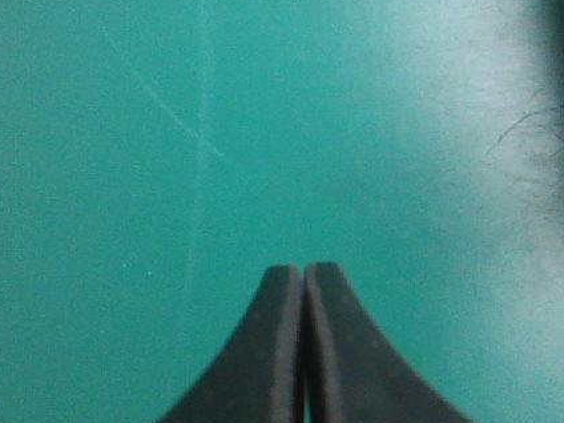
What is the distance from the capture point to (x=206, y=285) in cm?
30.5

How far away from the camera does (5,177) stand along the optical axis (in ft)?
1.060

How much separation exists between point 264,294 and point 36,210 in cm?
24.5

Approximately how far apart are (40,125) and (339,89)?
14.5 cm

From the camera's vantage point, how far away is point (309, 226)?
0.290 m

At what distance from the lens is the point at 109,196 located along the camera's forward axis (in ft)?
1.020

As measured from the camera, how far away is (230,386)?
0.081 m

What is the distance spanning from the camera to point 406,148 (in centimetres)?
27.5

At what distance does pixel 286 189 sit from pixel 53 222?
115mm

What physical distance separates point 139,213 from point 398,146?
0.123m

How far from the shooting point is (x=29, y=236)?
0.323 metres

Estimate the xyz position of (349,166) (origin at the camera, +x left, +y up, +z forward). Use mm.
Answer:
(-29, 19, 282)

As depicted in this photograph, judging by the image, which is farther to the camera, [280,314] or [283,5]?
[283,5]

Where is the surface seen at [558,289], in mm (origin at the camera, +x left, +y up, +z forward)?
(-111, -31, 268)

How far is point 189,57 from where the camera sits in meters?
0.294

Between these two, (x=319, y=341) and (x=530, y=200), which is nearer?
(x=319, y=341)

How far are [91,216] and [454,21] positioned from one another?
0.612 ft

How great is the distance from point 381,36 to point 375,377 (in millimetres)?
214

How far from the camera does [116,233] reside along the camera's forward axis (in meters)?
0.312

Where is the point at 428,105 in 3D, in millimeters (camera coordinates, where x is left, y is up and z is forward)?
(-61, 44, 271)

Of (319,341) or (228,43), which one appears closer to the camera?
(319,341)
